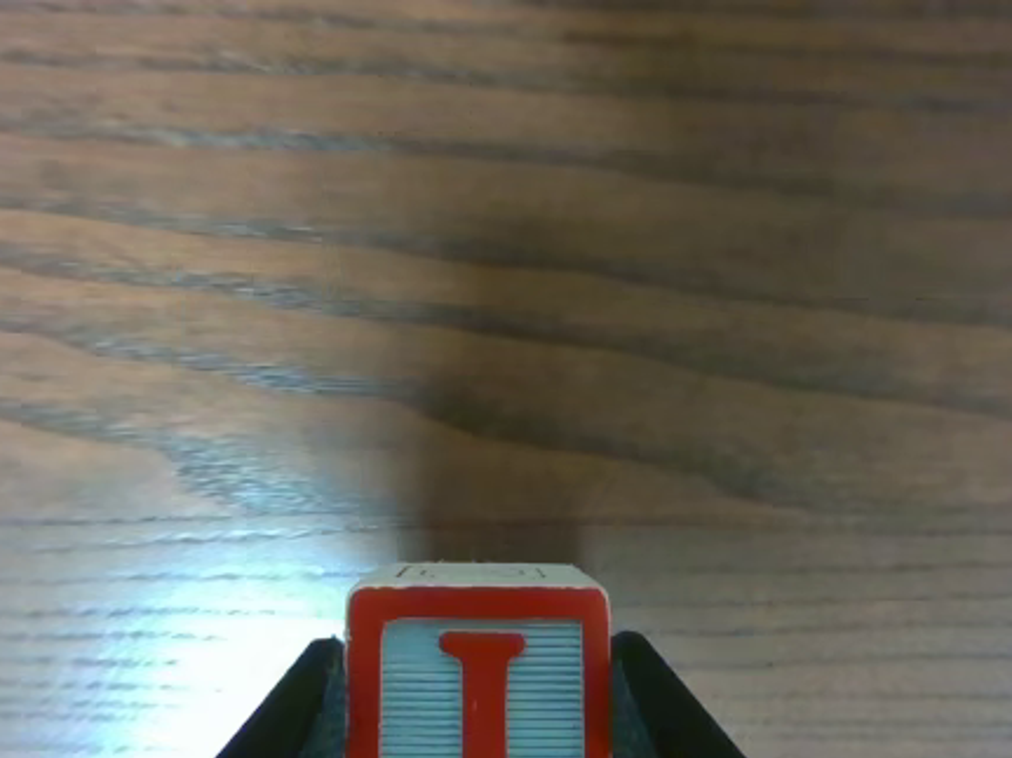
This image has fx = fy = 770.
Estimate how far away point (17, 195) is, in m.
0.13
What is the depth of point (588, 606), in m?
0.08
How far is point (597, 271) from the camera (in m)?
0.13
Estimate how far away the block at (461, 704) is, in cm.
8.0
